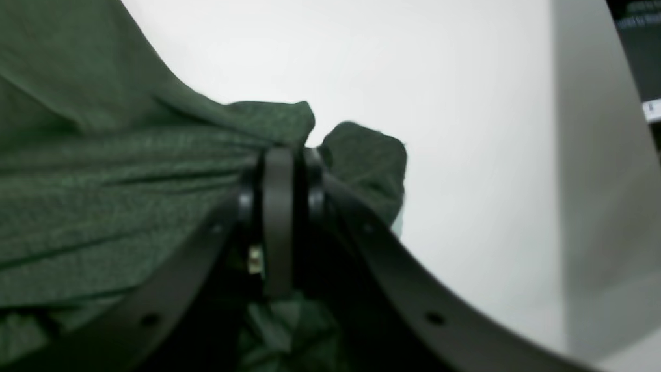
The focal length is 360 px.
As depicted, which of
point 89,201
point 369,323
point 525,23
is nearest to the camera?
point 369,323

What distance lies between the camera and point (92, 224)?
0.148m

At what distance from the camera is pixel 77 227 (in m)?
0.147

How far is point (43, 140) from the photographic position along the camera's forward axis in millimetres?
150

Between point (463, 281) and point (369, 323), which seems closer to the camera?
point (369, 323)

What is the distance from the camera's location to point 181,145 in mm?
153

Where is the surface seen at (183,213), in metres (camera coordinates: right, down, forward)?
(-0.065, 0.012, 0.154)

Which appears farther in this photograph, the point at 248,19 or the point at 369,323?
the point at 248,19

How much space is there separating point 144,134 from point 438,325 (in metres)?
0.144

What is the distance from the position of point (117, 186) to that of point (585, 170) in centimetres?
23.8

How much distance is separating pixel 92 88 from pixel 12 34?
1.69 inches

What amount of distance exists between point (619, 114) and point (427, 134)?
108 mm

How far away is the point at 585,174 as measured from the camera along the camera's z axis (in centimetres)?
20.1

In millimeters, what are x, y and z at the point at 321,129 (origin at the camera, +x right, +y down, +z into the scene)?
(-6, -31, 197)

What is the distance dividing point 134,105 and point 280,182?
0.100 meters

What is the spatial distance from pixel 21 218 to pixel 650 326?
311mm

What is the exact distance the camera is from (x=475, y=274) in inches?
7.65

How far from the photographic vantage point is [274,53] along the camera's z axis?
200 millimetres

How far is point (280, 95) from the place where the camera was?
0.198m

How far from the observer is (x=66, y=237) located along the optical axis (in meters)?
0.146

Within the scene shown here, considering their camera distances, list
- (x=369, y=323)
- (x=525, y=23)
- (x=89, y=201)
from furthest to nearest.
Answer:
(x=525, y=23) > (x=89, y=201) > (x=369, y=323)

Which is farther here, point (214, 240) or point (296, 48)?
point (296, 48)

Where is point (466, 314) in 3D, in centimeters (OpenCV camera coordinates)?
(2.2, 2.1, 6.0)
